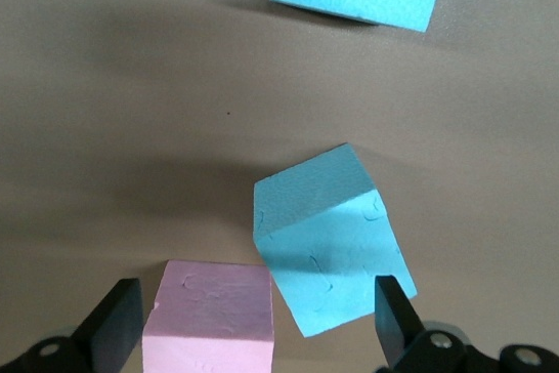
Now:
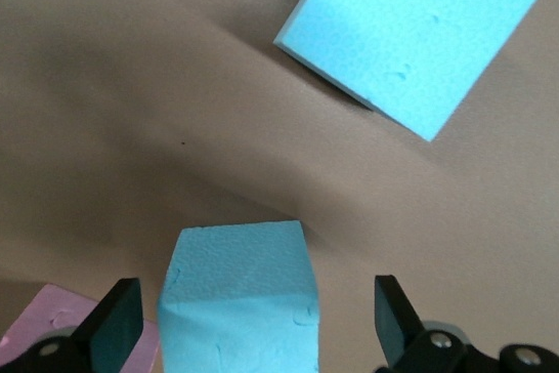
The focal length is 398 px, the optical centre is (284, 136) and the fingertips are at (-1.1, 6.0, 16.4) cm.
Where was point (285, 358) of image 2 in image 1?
[368, 250]
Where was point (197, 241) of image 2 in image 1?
[269, 187]
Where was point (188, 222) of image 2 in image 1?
[258, 176]
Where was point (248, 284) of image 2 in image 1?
[319, 203]
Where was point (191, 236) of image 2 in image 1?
[264, 185]
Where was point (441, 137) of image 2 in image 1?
[449, 25]
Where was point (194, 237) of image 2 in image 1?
[265, 185]
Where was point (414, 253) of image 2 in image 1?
[460, 136]
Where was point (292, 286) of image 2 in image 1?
[355, 192]
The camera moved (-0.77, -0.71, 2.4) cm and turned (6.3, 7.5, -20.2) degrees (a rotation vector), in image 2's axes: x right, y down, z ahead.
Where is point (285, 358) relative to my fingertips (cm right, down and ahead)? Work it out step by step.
Same point in image 1: (368, 250)
Lens distortion: small
Corrected for the turn = (368, 250) rotated by (-6.3, -7.5, 20.2) degrees = (265, 310)
Shift in y = 310 - 358 = -48 px
Pixels from centre = 310 - 136 = 174 px
Depth = (focal length * move down - pixels from centre * move ahead) / shift = (398 * (-0.71) - 174 * 2.4) / (-48) = (-282.58 - 417.6) / (-48) = -700.18 / (-48) = 14.6 cm
Right of the camera = (x - centre x) * depth / focal length = (285 - 284) * 14.6 / 398 = 0.0 cm
Down from the camera = (y - centre y) * depth / focal length = (358 - 136) * 14.6 / 398 = 8.1 cm
From the fingertips = (right, down, depth) - fingertips = (0.0, 8.1, 14.6) - (-1.1, 6.0, 16.4) = (1.1, 2.1, -1.8) cm
Would closing now pinch that exact spot? no
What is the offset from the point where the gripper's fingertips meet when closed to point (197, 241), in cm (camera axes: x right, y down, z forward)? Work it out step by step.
Same point in image 1: (269, 187)
Lens distortion: small
Corrected for the turn = (269, 187) rotated by (-6.3, -7.5, 20.2) degrees = (191, 215)
Shift in y = 215 - 241 = -26 px
Pixels from centre = 215 - 136 = 79 px
Depth = (focal length * move down - pixels from centre * move ahead) / shift = (398 * (-0.71) - 79 * 2.4) / (-26) = (-282.58 - 189.6) / (-26) = -472.18 / (-26) = 18.2 cm
Right of the camera = (x - centre x) * depth / focal length = (197 - 284) * 18.2 / 398 = -4.0 cm
Down from the camera = (y - centre y) * depth / focal length = (241 - 136) * 18.2 / 398 = 4.8 cm
From the fingertips = (right, down, depth) - fingertips = (-4.0, 4.8, 18.2) - (-1.1, 6.0, 16.4) = (-2.9, -1.2, 1.8) cm
Would closing now pinch that exact spot? no
